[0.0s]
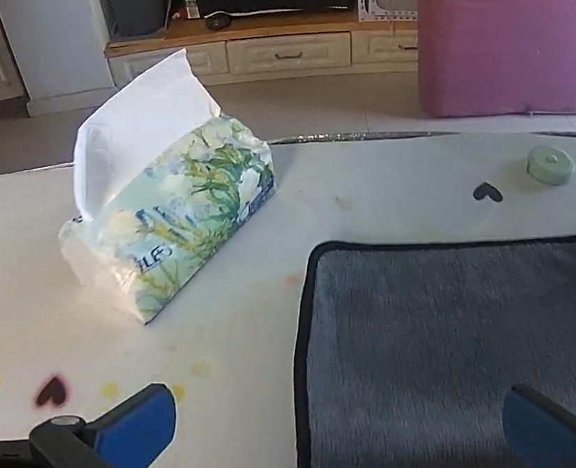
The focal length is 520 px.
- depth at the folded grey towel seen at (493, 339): 0.341 meters
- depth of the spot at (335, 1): 1.900 meters
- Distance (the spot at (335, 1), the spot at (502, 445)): 1.930 meters
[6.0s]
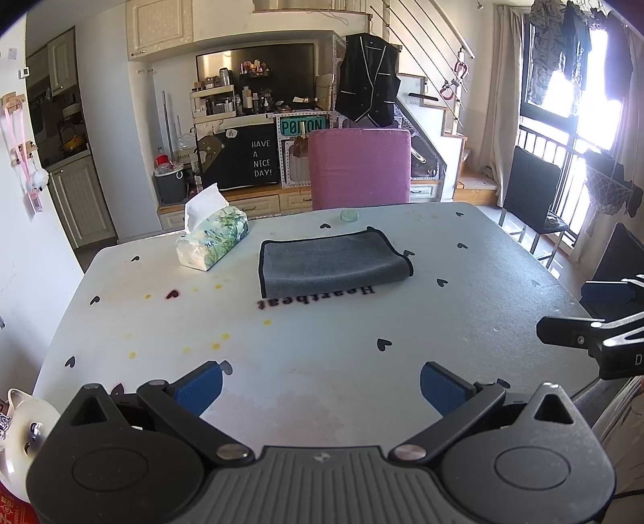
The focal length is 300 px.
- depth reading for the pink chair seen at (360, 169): 2.002 meters
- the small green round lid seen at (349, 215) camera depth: 0.804 meters
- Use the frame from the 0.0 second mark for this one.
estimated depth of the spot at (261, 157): 0.444 meters
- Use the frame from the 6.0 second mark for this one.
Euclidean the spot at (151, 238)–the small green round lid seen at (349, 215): 0.570 meters
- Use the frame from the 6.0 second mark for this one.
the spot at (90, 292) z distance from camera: 0.585 meters
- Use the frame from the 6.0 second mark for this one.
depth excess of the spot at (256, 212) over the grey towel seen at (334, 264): 1.680 meters
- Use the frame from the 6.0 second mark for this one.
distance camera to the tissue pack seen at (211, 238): 0.621 meters
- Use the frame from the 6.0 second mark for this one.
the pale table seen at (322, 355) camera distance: 0.466 meters
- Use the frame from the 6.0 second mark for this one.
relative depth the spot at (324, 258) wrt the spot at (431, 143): -1.552 meters
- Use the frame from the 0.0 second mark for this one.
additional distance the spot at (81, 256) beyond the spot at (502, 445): 0.097 meters
